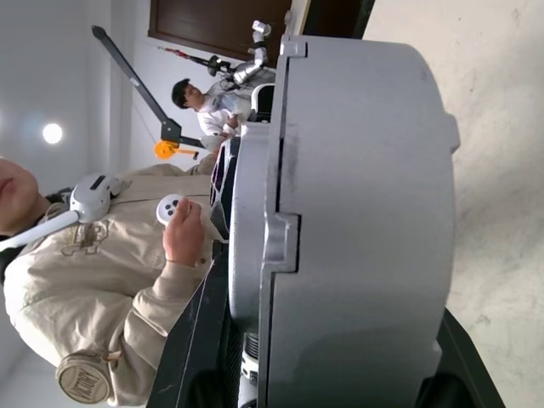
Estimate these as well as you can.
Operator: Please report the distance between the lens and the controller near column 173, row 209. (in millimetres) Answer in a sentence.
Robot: The range from the camera to the controller near column 173, row 209 is 602 millimetres.
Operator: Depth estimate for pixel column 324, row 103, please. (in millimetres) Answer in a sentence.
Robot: Pixel column 324, row 103 sits 61 millimetres from the camera.
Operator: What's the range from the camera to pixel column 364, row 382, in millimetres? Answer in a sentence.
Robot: Seen from the camera, pixel column 364, row 382 lies at a depth of 59 millimetres.
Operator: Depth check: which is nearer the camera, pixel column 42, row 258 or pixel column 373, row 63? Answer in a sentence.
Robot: Of pixel column 42, row 258 and pixel column 373, row 63, the lower depth value goes to pixel column 373, row 63.
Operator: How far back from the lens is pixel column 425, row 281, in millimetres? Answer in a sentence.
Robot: Along the camera's viewing axis, pixel column 425, row 281 is 55 millimetres out.
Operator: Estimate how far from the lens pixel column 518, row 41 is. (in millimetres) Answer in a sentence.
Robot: The z-distance from the camera to pixel column 518, row 41 is 268 millimetres.
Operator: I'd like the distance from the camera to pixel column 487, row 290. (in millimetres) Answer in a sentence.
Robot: The distance from the camera to pixel column 487, row 290 comes out to 236 millimetres.
